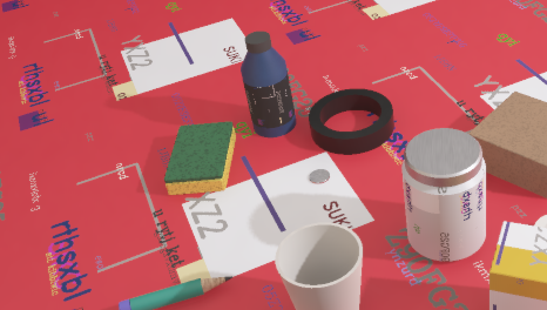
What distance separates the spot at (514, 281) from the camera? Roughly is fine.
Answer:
Depth: 613 mm.
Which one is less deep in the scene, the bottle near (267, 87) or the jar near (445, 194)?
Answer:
the jar
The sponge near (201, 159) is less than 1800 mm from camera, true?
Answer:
yes
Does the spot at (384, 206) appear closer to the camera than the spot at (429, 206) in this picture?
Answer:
no
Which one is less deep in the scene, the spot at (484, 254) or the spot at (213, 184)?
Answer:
The spot at (484, 254) is the nearer one.
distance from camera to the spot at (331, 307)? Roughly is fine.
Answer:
The camera is 673 mm from the spot at (331, 307).
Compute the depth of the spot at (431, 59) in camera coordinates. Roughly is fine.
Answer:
Estimated at 1038 mm.
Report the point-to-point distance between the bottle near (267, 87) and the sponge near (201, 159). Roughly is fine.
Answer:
Around 113 mm.
